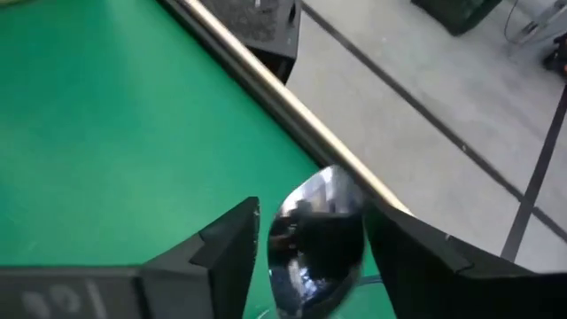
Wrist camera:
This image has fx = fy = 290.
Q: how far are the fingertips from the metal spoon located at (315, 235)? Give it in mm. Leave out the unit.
10
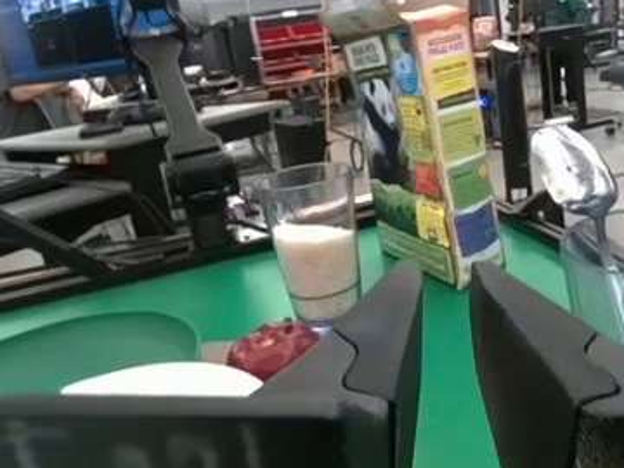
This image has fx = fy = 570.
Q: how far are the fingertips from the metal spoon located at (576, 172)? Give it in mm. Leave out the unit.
222
